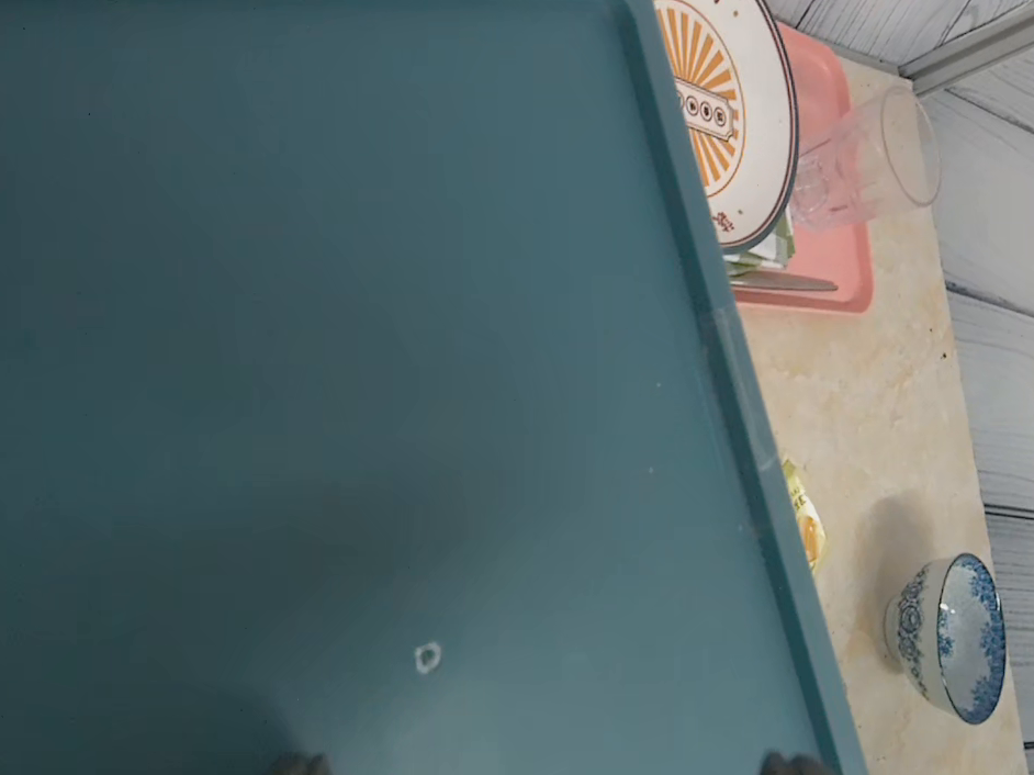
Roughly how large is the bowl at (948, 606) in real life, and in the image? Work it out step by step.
True span ≈ 11.4 cm
Edge pixels: (936, 560), (955, 713)
Span in the image = √((955 − 936)² + (713 − 560)²) = 154 px
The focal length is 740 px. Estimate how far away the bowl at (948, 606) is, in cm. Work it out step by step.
Distance from the camera = focal length × true span ÷ span in the image = 740 × 11.4 ÷ 154 = 54.8 cm
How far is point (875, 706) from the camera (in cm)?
56.2
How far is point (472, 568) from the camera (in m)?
0.121
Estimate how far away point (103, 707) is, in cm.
9.0
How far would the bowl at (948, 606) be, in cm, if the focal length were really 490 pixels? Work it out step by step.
Distance from the camera = focal length × true span ÷ span in the image = 490 × 11.4 ÷ 154 = 36.3 cm
